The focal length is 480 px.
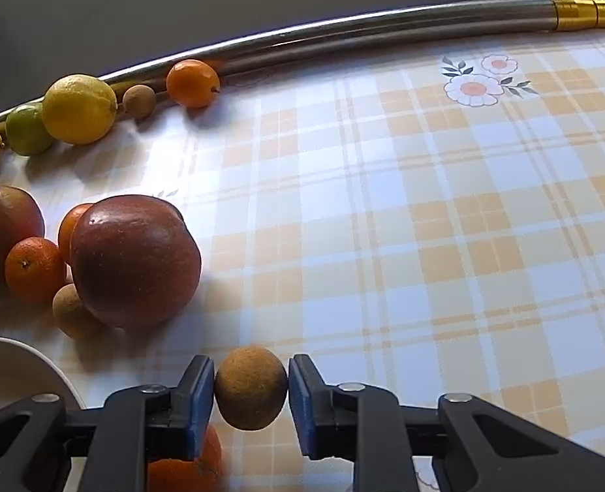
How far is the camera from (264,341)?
8.54 inches

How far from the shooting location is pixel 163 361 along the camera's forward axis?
0.723ft

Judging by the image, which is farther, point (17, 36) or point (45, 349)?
point (17, 36)

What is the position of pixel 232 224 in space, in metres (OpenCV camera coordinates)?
(-0.038, -0.012, 0.266)

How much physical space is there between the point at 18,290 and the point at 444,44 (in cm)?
34.0

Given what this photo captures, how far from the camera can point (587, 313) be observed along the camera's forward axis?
18.8cm

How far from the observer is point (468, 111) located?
28.5 cm

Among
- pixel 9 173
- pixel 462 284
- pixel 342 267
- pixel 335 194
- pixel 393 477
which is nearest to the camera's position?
pixel 393 477

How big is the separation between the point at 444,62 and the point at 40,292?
0.307 m

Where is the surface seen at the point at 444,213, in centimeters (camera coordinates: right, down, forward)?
(7.2, -1.7, 24.1)

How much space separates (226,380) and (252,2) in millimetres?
1359

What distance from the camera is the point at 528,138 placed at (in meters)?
0.261

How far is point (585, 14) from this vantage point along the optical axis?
1.028 ft

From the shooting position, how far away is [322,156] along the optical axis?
0.937 ft

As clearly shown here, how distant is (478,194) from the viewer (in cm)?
24.3

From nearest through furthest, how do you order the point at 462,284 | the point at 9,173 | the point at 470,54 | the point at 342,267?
the point at 462,284
the point at 342,267
the point at 470,54
the point at 9,173

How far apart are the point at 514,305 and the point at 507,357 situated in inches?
1.01

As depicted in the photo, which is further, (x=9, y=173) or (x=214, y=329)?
(x=9, y=173)

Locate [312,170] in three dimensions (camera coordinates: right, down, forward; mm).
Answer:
(6, -44, 281)

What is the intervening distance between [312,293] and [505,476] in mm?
166

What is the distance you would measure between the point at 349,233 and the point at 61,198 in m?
0.215

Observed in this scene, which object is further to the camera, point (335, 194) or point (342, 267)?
point (335, 194)

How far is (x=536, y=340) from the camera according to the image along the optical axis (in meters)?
0.188
